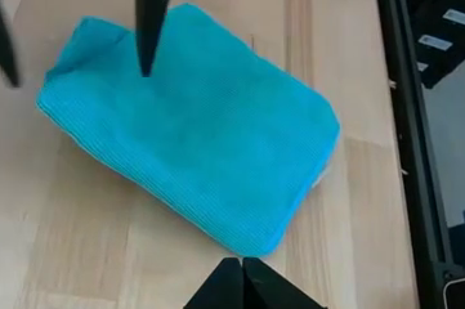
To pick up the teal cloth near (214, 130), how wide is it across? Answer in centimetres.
The real width of the teal cloth near (214, 130) is roughly 16.4 cm.
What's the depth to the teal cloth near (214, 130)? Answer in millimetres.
From the lens, the teal cloth near (214, 130) is about 248 mm away.
